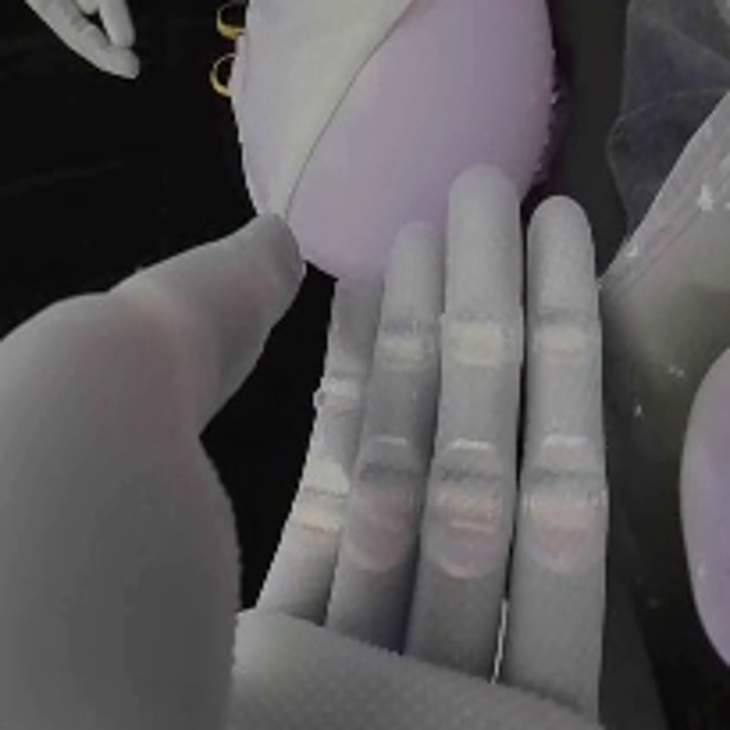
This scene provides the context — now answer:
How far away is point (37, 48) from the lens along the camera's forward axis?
862 mm

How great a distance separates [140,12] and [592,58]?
3.485ft

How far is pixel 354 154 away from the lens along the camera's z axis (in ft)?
0.610

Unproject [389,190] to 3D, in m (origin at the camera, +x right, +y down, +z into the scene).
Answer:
(0.011, -0.055, 0.192)

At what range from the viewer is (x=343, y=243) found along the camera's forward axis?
208mm

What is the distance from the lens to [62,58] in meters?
0.857

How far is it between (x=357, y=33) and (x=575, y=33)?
4.48 inches

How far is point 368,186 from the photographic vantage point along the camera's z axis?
0.629ft

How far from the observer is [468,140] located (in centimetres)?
18.6

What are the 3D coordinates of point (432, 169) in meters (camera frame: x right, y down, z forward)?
(0.028, -0.061, 0.188)

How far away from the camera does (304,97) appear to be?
183 millimetres

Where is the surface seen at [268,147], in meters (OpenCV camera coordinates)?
(-0.039, -0.076, 0.201)

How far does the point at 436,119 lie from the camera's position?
0.591 feet

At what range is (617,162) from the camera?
0.160 metres

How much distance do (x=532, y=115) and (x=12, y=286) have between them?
33.90 inches
